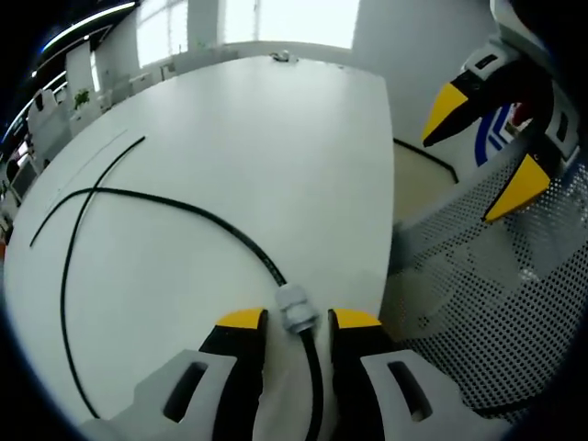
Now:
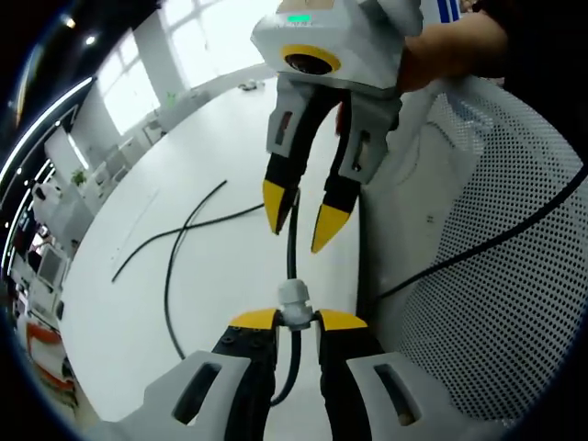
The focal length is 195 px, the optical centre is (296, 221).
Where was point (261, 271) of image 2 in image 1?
[173, 334]
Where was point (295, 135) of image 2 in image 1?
moved
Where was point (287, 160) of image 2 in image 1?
moved
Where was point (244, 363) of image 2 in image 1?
on the gripper
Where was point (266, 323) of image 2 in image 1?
on the gripper
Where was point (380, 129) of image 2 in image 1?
moved
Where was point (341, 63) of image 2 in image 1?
out of view
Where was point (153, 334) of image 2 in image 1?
out of view
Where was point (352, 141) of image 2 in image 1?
moved
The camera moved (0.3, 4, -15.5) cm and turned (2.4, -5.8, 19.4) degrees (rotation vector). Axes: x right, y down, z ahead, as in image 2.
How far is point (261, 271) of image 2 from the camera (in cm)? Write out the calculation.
Same point in image 1: (173, 334)
Lens distortion: too large to triangulate
Depth ≈ 25.9 cm
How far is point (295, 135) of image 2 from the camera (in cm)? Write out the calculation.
Same point in image 1: it moved, so can't triangulate
Depth ≈ 12.9 cm
